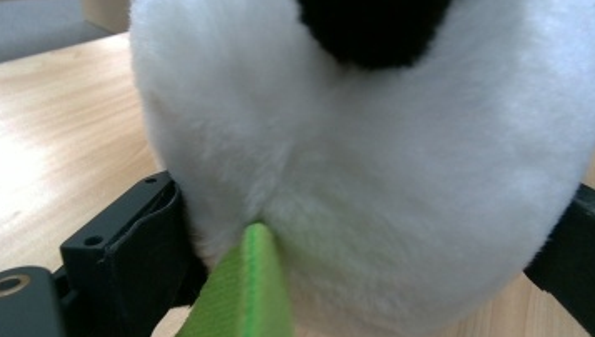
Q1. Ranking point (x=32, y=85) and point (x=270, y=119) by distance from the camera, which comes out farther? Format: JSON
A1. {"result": "point (x=32, y=85)"}

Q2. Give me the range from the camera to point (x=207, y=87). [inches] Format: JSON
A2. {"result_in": 2.7}

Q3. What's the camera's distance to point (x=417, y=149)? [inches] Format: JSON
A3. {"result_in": 2.3}

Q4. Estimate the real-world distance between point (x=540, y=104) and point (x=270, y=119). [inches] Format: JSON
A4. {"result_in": 1.7}

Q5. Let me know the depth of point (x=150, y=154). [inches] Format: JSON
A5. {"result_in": 11.1}

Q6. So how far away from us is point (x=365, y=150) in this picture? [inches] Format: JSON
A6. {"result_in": 2.4}

